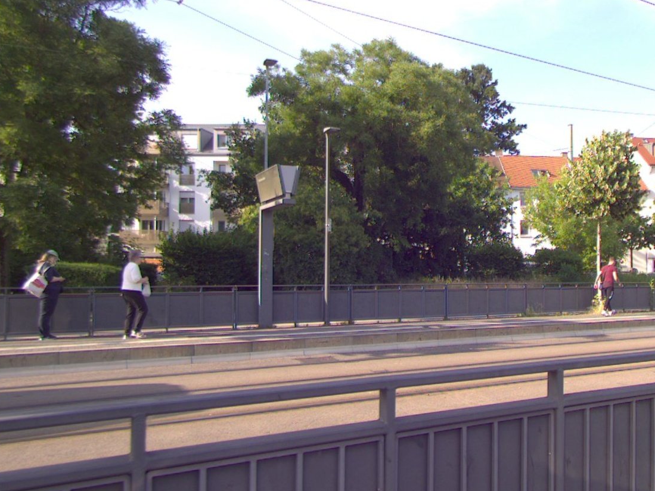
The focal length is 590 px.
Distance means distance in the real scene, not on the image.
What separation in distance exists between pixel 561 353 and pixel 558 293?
785cm

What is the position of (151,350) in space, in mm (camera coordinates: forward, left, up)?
(10213, 2886, -1677)

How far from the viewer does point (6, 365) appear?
368 inches

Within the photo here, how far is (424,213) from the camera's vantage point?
33098 millimetres

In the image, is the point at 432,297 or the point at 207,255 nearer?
the point at 432,297

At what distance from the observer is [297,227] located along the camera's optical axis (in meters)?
22.8

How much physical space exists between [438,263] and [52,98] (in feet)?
66.5

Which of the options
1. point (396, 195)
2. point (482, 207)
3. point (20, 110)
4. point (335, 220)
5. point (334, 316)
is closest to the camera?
point (334, 316)

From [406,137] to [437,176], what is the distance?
2.74 m

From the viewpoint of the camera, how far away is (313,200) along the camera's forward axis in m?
22.9

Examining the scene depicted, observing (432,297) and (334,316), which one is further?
(432,297)

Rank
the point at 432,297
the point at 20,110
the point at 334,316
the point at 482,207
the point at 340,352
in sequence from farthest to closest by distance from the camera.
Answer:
1. the point at 482,207
2. the point at 20,110
3. the point at 432,297
4. the point at 334,316
5. the point at 340,352

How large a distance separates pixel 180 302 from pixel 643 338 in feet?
33.5

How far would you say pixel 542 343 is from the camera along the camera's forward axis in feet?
38.0

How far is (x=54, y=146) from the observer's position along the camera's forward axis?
20.4 meters

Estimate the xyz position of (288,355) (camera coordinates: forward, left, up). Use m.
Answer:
(10.65, 0.68, -1.89)

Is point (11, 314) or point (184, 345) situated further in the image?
point (11, 314)

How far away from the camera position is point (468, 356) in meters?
10.2

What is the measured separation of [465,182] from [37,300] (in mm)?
31120

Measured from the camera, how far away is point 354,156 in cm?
2611

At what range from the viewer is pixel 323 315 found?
14.3 metres

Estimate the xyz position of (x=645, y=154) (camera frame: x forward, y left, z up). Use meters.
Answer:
(61.52, -35.46, 9.84)

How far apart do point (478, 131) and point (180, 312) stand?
1960 centimetres
